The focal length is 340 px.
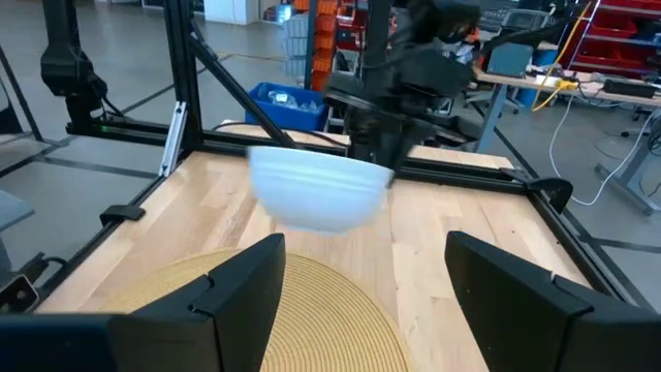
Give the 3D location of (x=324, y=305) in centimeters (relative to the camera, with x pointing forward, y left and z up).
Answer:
(41.9, 0.9, -14.7)

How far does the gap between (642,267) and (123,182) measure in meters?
3.001

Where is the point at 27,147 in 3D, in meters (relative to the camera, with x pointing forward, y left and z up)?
(2.211, 2.037, 0.273)

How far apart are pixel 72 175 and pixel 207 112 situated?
105.2 cm

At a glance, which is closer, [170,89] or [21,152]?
[21,152]

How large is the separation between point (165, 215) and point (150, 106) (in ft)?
9.176

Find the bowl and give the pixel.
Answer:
[314, 186]

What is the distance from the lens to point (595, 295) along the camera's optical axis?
0.065 metres

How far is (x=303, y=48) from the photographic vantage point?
8.381 feet

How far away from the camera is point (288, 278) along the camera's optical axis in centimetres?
45.0

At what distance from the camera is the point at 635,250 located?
6.353 feet

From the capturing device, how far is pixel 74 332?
0.035 meters

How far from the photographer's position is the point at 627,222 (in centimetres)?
216.4

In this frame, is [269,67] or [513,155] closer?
[513,155]

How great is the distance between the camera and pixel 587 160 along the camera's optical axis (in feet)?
9.590

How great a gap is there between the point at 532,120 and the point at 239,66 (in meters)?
3.424

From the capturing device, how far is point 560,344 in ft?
0.197

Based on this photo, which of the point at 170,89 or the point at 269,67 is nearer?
the point at 170,89
